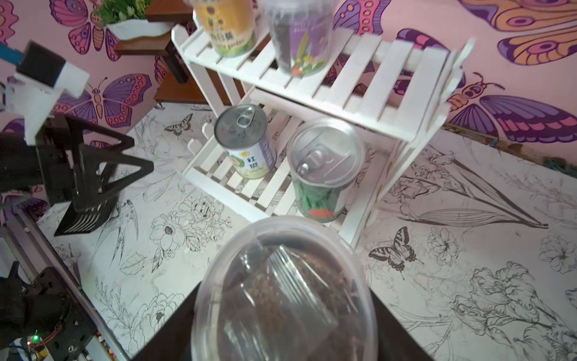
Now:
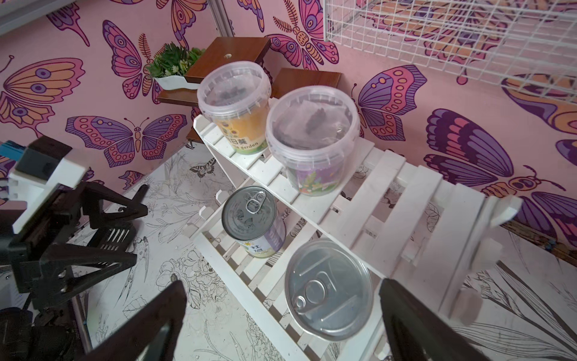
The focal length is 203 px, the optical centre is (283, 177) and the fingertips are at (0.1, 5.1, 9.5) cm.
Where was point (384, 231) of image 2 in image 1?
[370, 89]
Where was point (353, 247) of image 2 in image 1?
[345, 106]
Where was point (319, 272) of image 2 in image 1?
[315, 145]
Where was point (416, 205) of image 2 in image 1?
[394, 66]
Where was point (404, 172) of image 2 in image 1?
[381, 48]
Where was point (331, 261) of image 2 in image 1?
[325, 134]
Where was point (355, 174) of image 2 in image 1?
[339, 58]
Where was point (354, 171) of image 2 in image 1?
[338, 54]
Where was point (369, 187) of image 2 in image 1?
[353, 63]
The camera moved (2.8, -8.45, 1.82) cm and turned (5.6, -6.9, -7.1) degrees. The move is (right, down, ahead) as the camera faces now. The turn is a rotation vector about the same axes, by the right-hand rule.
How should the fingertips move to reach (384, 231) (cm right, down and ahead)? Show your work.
Match in image 1: (370, 89)
Lens distortion: small, but non-square pixels can throw off triangulation
Estimated depth: about 16.2 cm
Right of the camera: about 8.1 cm
Down from the camera: about 4.0 cm
From the fingertips = (right, down, depth) - fingertips = (8.1, 4.0, 16.2) - (0.1, 5.1, 9.5) = (8.0, -1.1, 6.7) cm
Would closing now pinch that exact spot? no
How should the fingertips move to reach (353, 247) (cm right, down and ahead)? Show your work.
Match in image 1: (345, 106)
Lens distortion: small, but non-square pixels can throw off triangulation
Estimated depth: about 16.2 cm
Right of the camera: about 5.6 cm
Down from the camera: about 5.2 cm
From the fingertips = (right, down, depth) - fingertips = (5.6, 5.2, 16.2) - (0.1, 5.1, 9.5) = (5.5, 0.1, 6.7) cm
Would closing now pinch that exact spot? no
